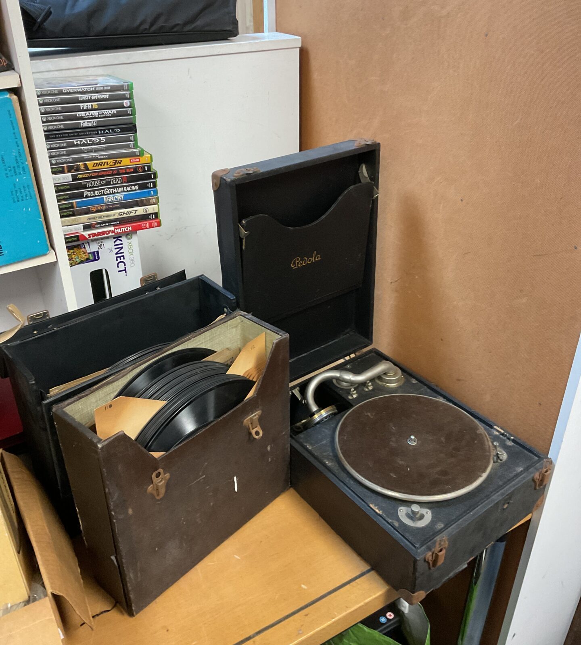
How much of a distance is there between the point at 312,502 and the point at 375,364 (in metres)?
0.34

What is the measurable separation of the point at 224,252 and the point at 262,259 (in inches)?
2.7

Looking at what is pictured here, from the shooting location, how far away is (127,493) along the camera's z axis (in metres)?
0.74

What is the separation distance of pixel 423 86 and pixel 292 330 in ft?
1.71

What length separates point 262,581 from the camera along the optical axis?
0.90 meters

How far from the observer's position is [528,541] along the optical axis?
1.10 m

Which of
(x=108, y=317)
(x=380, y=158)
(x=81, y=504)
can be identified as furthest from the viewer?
(x=380, y=158)

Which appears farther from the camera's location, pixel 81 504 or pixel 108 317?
pixel 108 317

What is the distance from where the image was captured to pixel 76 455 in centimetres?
75

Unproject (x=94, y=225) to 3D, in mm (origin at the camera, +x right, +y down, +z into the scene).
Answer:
(-379, -186, 1130)

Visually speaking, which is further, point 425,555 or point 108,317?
point 108,317

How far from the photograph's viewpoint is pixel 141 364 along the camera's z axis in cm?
85

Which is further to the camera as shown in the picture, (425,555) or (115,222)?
(115,222)

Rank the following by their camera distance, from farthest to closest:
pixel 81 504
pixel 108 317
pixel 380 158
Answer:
pixel 380 158
pixel 108 317
pixel 81 504

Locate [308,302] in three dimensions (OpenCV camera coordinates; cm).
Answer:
(4, -4, 117)

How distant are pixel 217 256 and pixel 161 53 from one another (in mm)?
451

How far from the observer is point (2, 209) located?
3.20ft

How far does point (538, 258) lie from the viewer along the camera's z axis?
93 centimetres

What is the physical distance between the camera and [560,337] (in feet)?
3.08

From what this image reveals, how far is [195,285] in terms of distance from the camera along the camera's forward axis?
1076mm

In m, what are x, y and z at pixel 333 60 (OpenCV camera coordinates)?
(0.09, -0.55, 1.22)

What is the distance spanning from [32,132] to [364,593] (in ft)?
2.91

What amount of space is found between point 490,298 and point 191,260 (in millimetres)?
666
